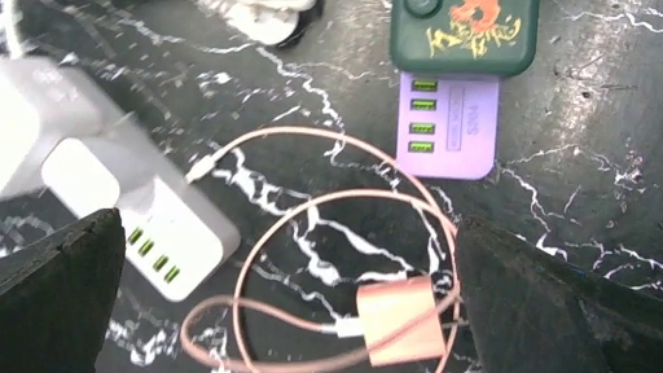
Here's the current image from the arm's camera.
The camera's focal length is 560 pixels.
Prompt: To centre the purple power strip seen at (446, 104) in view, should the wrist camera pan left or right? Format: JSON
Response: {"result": "right"}

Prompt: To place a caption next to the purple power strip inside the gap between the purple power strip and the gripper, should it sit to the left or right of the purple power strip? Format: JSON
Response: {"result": "left"}

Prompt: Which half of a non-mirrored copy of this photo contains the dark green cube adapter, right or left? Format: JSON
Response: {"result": "right"}

